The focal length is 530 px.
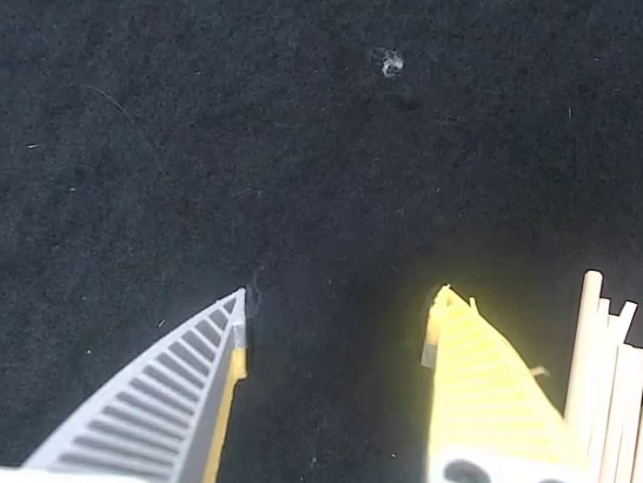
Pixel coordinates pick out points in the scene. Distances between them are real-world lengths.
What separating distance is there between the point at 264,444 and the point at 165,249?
0.08m

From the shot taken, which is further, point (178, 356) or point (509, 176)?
point (509, 176)

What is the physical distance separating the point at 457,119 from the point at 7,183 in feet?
0.51

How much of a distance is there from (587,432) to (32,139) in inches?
8.83

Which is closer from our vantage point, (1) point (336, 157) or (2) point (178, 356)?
(2) point (178, 356)

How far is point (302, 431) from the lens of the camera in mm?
196

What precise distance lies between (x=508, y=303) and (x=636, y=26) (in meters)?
0.11

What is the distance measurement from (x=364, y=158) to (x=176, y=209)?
2.68 inches

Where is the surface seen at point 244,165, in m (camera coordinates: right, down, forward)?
(-0.027, -0.026, 0.185)

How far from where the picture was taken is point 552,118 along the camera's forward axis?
194 millimetres

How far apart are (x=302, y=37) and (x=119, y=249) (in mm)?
96

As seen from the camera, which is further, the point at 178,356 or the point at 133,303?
the point at 133,303

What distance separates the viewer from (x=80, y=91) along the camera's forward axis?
17.7 cm

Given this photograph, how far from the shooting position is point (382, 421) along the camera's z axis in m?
0.20

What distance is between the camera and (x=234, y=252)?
0.19 m

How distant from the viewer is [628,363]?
0.20 metres

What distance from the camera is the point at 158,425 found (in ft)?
0.29

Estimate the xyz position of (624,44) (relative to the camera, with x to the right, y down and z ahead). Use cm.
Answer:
(10.9, -7.1, 19.5)

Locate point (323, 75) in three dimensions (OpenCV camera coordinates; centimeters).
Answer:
(0.1, -5.7, 18.5)

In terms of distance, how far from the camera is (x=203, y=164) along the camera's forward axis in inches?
7.22

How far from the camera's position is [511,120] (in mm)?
193
